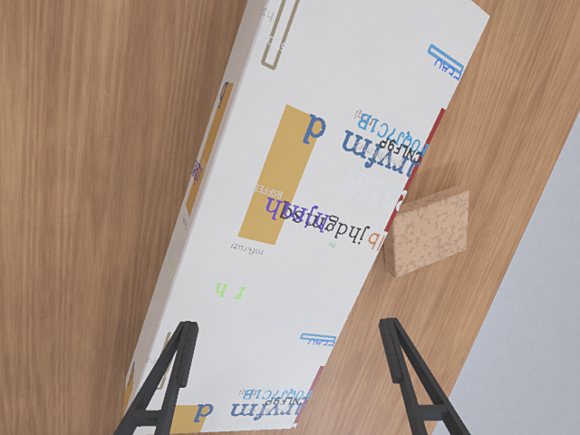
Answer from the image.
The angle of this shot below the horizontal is 60°.
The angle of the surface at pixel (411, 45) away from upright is 90°.
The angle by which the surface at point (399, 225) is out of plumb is 89°.
